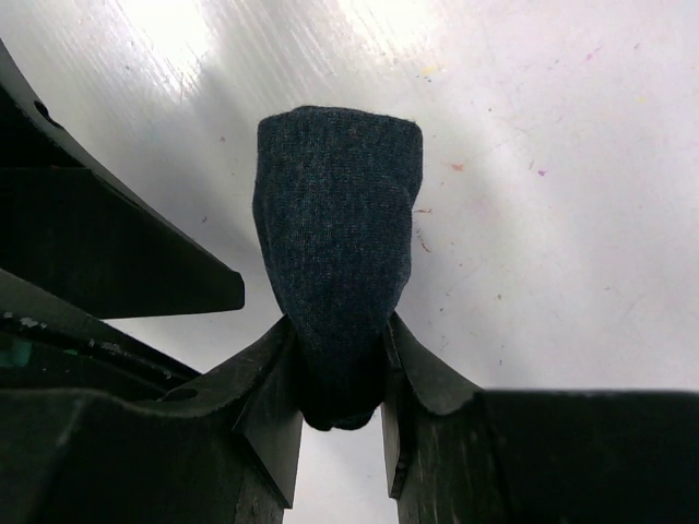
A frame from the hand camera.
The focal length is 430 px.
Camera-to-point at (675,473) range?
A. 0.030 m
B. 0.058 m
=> A.
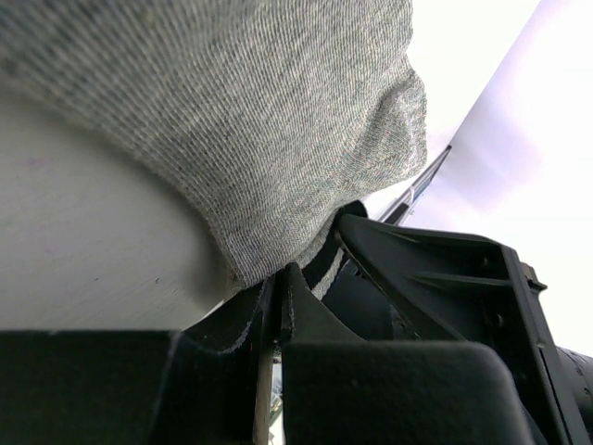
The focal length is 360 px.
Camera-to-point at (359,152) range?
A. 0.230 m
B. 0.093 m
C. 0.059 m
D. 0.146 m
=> D.
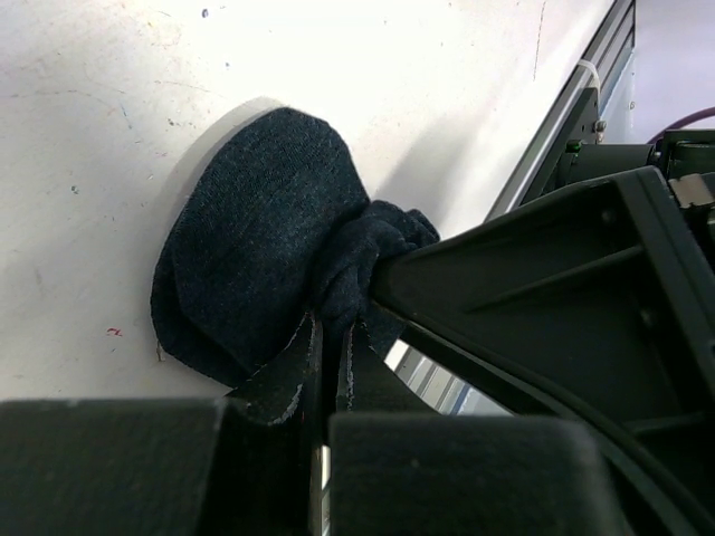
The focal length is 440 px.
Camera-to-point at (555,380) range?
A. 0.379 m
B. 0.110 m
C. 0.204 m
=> B.
